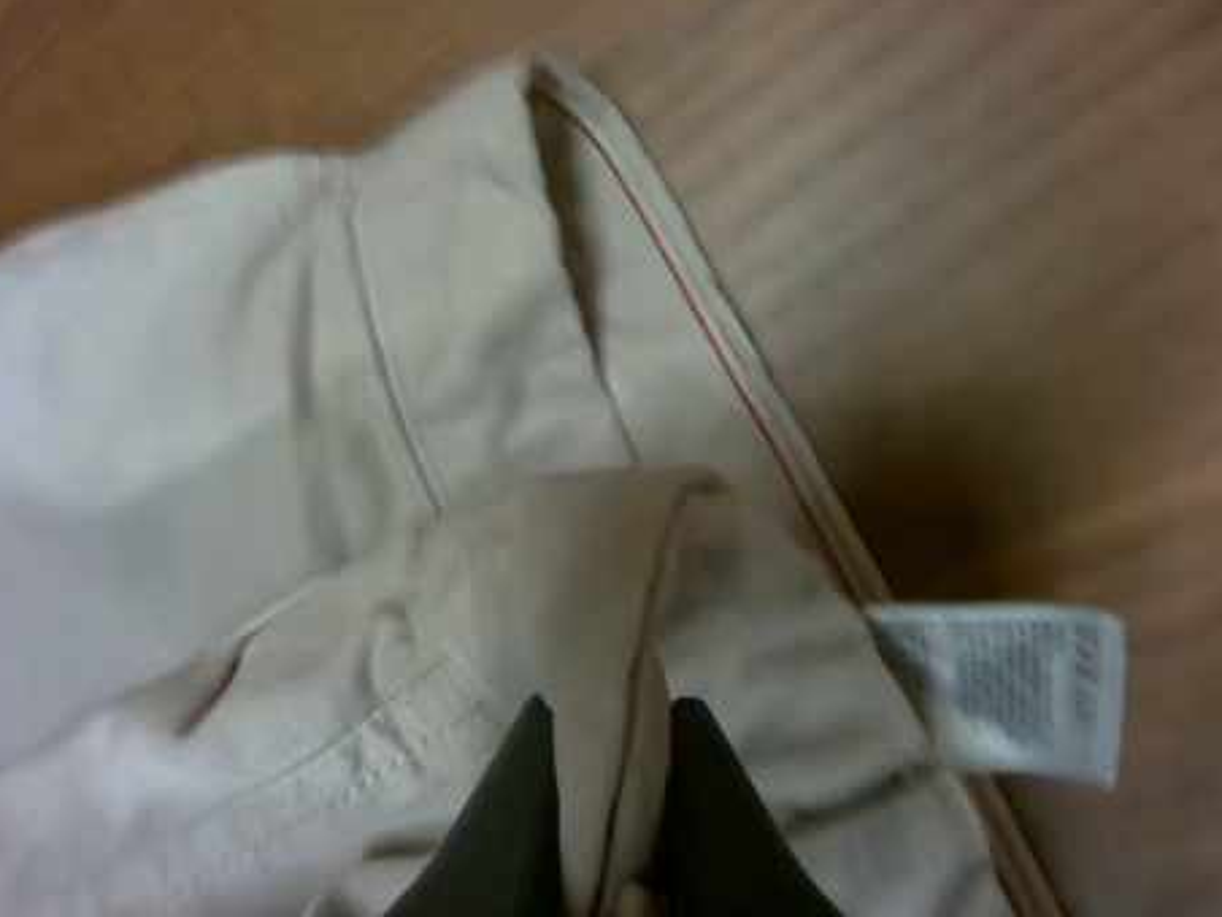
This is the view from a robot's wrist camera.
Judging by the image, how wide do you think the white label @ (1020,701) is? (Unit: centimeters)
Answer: ~4.1 centimeters
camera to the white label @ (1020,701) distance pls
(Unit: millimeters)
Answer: ~166 millimeters
